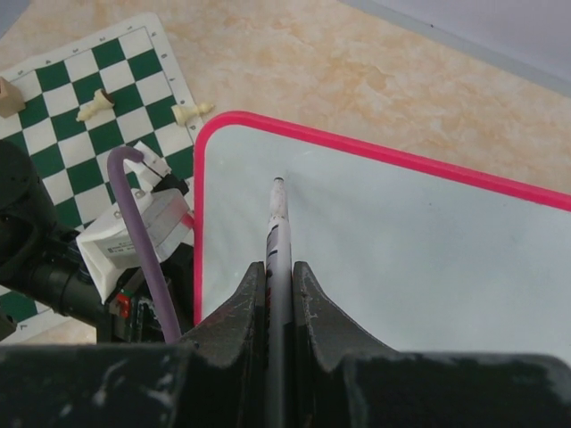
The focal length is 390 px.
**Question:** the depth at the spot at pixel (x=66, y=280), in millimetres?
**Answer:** approximately 250 mm

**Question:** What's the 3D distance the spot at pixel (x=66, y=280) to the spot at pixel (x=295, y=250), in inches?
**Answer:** approximately 6.0 in

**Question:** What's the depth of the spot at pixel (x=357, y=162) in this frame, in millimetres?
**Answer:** approximately 174 mm

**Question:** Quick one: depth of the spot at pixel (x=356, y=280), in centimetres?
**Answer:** approximately 20.8 cm

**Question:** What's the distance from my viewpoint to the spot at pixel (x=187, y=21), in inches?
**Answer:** approximately 19.5 in

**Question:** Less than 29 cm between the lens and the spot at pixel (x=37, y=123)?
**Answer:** nope

